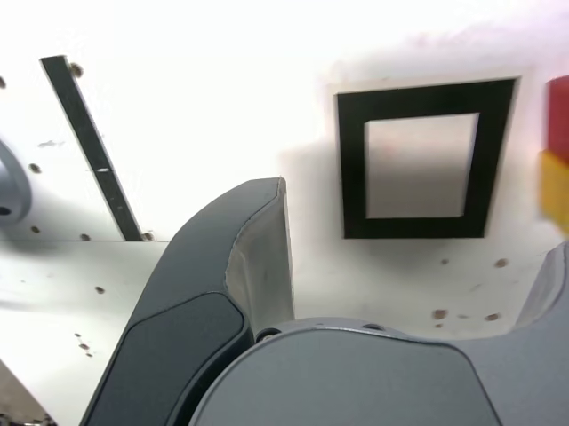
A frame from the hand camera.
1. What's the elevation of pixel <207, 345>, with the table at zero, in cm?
17.5 centimetres.
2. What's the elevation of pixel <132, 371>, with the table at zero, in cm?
18.1 centimetres.
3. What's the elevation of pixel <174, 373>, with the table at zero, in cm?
18.1 centimetres.
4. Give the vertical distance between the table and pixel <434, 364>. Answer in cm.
17.7 centimetres.
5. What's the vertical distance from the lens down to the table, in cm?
21.3 centimetres.
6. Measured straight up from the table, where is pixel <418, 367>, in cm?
17.7 centimetres.
